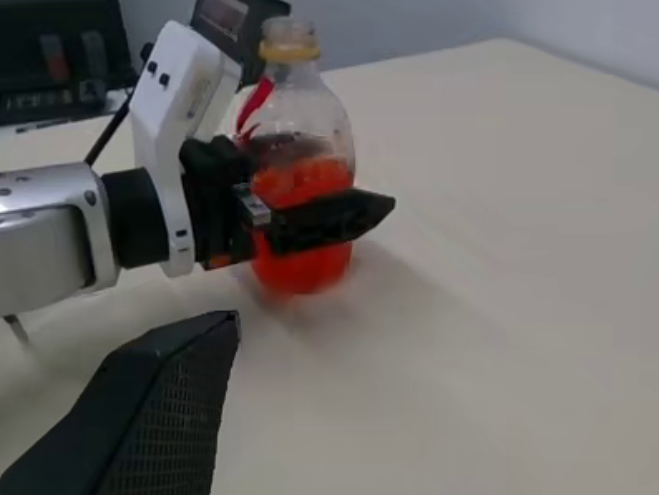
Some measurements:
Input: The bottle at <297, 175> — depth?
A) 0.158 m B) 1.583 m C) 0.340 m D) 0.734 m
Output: C)
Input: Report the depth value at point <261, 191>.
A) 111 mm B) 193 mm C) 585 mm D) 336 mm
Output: D)
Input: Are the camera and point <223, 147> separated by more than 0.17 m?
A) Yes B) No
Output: A)
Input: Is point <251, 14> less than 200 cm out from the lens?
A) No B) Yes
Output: B)
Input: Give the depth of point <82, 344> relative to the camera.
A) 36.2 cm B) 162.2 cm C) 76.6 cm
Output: A)
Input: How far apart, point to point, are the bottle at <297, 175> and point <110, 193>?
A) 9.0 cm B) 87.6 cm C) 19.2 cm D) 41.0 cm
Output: A)
